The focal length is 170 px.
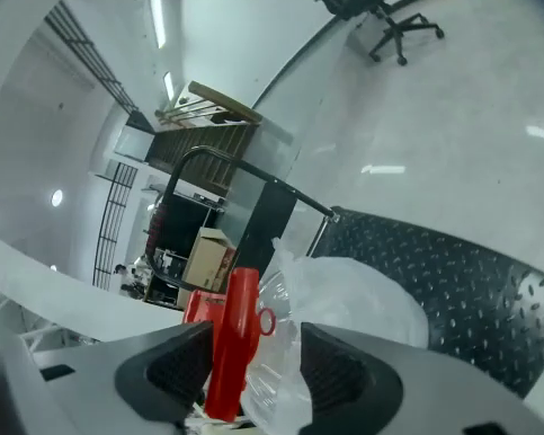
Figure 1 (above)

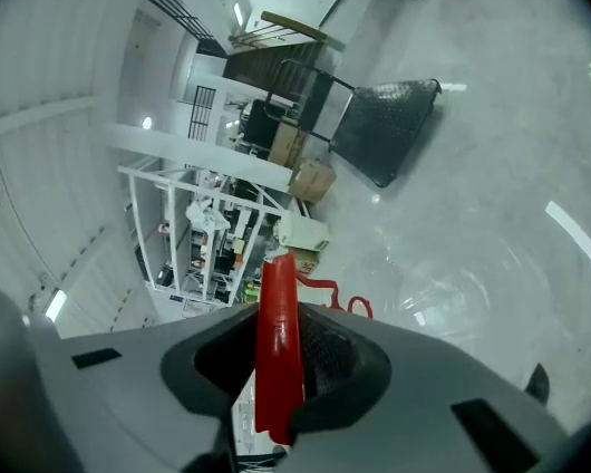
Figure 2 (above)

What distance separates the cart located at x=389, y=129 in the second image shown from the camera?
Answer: 2.5 ft
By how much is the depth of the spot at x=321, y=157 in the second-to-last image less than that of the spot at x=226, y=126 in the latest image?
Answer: 16.2 ft
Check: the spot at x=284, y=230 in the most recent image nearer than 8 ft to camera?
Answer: Yes
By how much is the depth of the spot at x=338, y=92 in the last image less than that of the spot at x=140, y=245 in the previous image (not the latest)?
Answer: 13.6 ft
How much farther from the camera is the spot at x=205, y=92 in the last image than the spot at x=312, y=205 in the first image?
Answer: 14.0 ft
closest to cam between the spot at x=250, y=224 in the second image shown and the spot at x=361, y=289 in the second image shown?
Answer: The spot at x=361, y=289 in the second image shown
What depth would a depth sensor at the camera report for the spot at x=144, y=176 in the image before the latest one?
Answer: 17.8 ft
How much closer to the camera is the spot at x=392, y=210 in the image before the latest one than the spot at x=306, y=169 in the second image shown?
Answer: 2.6 ft
